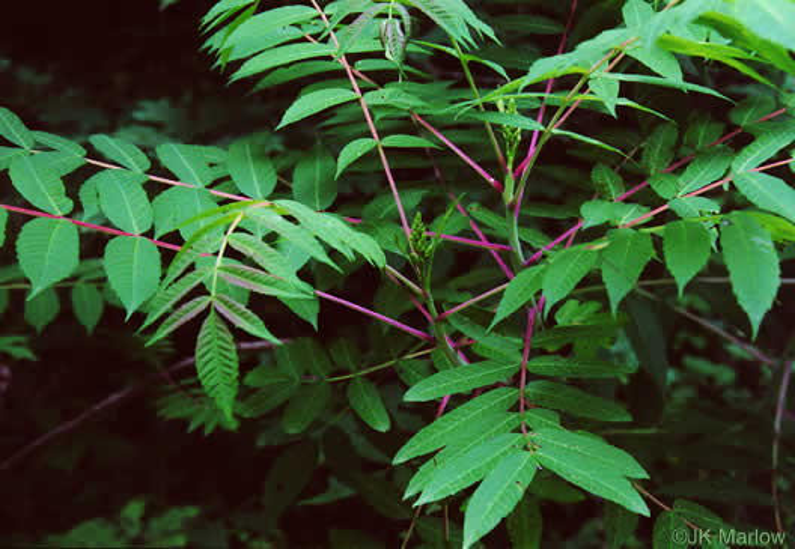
From this vantage point, how far off is the green flower bud cluster located at (509, 131)? Use centimeters. 51
Distance from camera to the twig located at (777, 441) minus distance to the green leaflet located at (455, 423): what is it? Use centimeters. 23
Tell me the distance from the viewpoint to the spot at pixel (142, 263). Use centimeters. 48
quick q: the spot at pixel (65, 235) under 35 centimeters from the cam? Write 1 for yes and 0 for no. 0
Compared with the spot at pixel (456, 468), is the spot at pixel (551, 375) farther from the camera? Write 1 for yes and 0 for no. 1
Could you tell me how far apart the green leaflet located at (455, 423) and the green flower bud cluster located at (509, 131) really are? Use centimeters. 17
Determine the distance from the twig located at (777, 441) to the spot at pixel (551, 375). Use centimeters. 29
